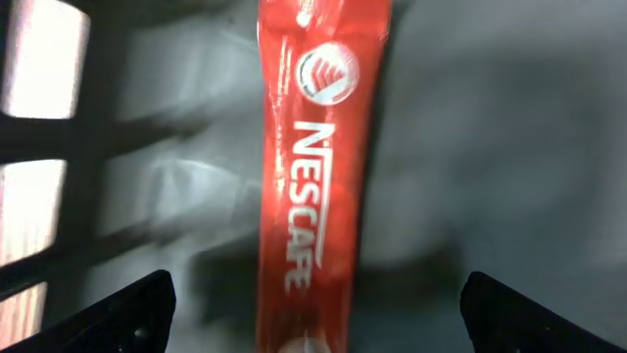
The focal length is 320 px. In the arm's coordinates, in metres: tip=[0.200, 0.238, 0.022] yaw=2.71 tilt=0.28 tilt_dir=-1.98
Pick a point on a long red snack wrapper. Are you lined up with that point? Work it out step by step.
Long red snack wrapper: at (323, 35)
Spot straight below the gripper: (312, 289)
Offset right in the picture ≈ 0.002 m
Offset up in the picture ≈ 0.070 m
Picture right, in the arm's axes = (cos(yaw), sin(yaw)) = (cos(2.71), sin(2.71)) = (-0.908, 0.418)
Picture up, in the arm's axes = (-sin(yaw), cos(yaw)) = (-0.418, -0.908)
Move = offset right × picture right + offset up × picture up = 0.002 × (-0.908, 0.418) + 0.070 × (-0.418, -0.908) = (-0.031, -0.063) m
New position = tip + move = (0.200, 0.238) + (-0.031, -0.063) = (0.169, 0.175) m
Distance to move = √((-0.031)² + (-0.063)²) = 0.070 m
Lined up (within 0.02 m)? 0.070 ≥ 0.02, so no
